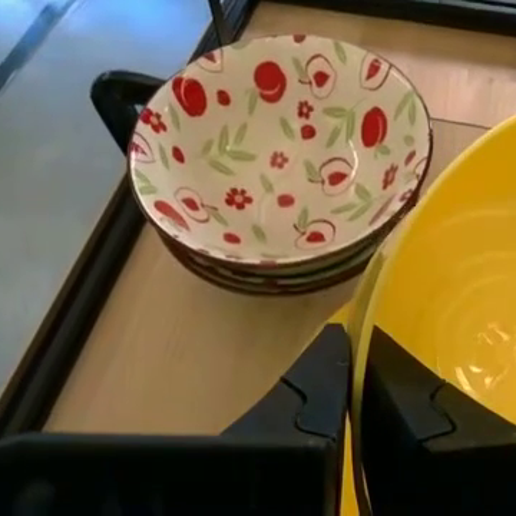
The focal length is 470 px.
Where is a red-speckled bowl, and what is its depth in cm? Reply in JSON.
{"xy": [280, 144], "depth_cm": 23.4}
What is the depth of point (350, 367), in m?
0.082
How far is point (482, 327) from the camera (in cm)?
13.9
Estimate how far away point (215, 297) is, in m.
0.278
